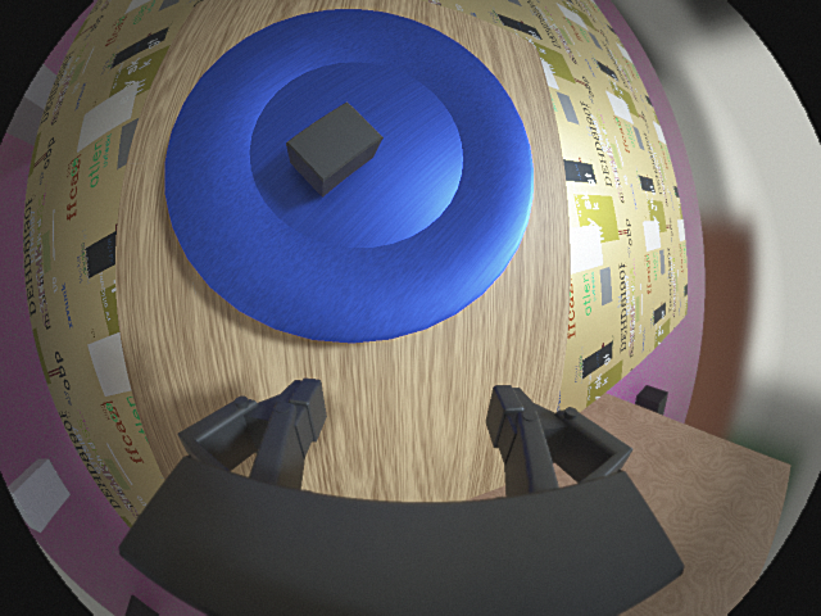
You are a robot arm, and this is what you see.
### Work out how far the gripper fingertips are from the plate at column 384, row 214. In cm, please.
10.1 centimeters

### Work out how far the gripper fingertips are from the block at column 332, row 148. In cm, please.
11.4 centimeters

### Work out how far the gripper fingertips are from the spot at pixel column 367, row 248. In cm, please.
8.7 centimeters

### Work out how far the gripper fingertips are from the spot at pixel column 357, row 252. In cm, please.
8.5 centimeters

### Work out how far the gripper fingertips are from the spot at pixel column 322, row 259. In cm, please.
8.4 centimeters

